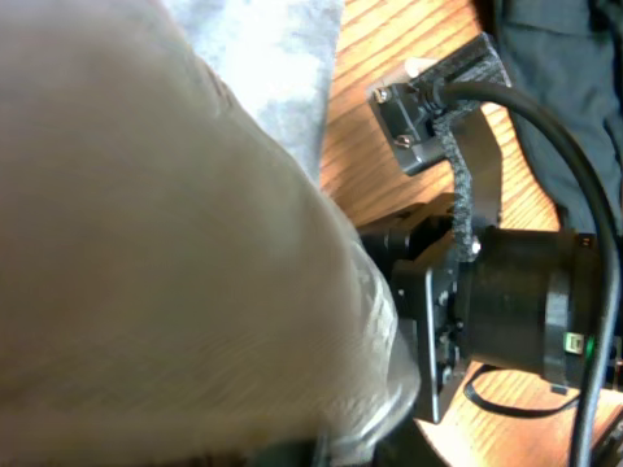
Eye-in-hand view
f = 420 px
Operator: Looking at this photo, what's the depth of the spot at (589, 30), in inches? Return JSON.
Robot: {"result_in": 11}
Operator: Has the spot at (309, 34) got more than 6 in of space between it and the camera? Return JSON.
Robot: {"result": true}
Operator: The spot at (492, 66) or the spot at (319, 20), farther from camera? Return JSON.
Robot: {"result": "spot at (319, 20)"}
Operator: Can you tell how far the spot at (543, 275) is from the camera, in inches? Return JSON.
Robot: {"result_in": 5}
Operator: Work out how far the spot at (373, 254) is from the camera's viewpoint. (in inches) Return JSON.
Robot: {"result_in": 7}
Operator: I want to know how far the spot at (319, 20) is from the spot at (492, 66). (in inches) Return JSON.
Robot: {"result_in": 5}
